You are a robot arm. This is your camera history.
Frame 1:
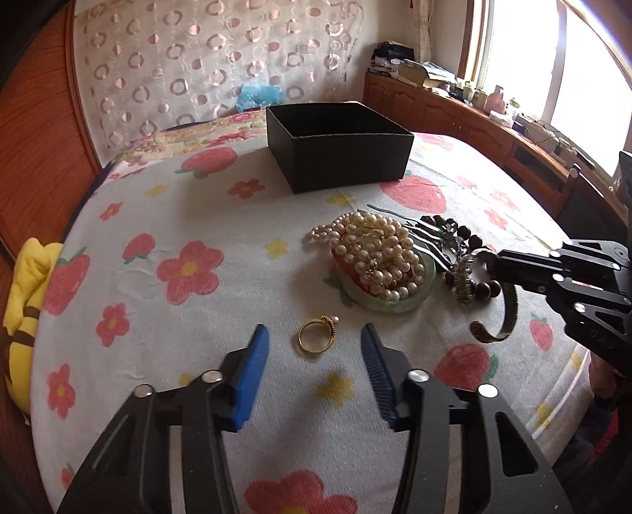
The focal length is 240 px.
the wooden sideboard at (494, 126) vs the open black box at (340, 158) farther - The wooden sideboard.
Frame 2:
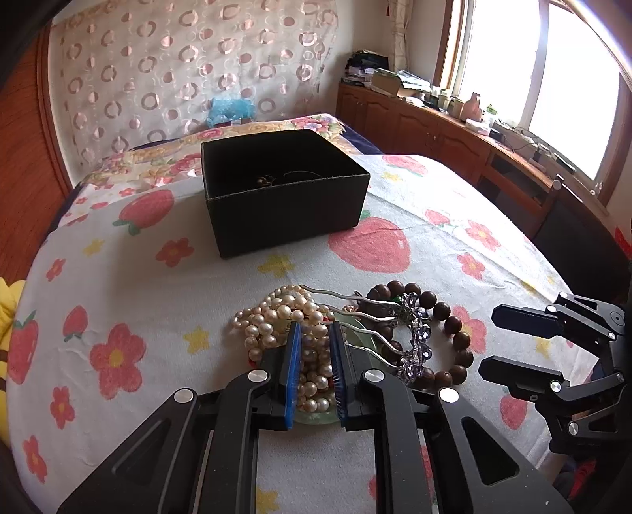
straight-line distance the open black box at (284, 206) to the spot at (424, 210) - 0.18 metres.
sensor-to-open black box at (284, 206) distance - 0.17 metres.
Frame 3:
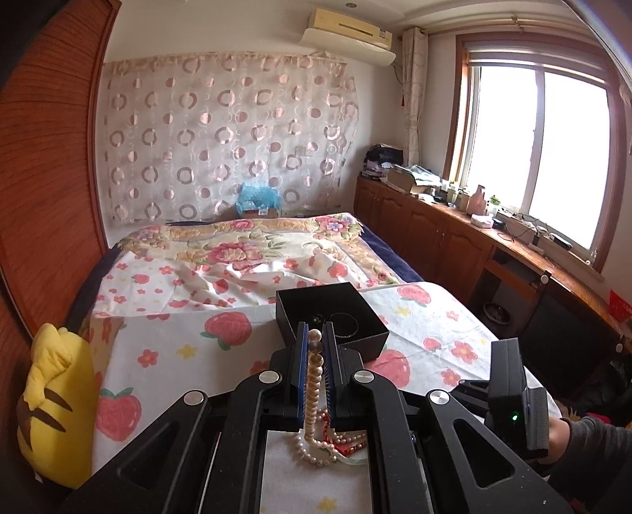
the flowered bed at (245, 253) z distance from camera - 1.15 metres.
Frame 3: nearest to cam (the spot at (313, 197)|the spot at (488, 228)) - The spot at (488, 228).
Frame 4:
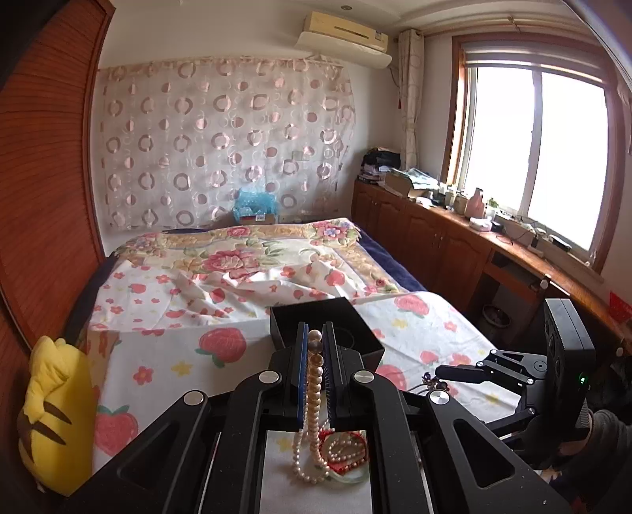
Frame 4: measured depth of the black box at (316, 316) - 0.39 metres.
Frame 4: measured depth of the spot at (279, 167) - 1.99 metres.
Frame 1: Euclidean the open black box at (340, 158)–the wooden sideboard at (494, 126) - 1.37 metres.
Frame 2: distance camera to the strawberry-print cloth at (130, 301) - 0.15 metres.
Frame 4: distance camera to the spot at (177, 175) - 1.65 metres.
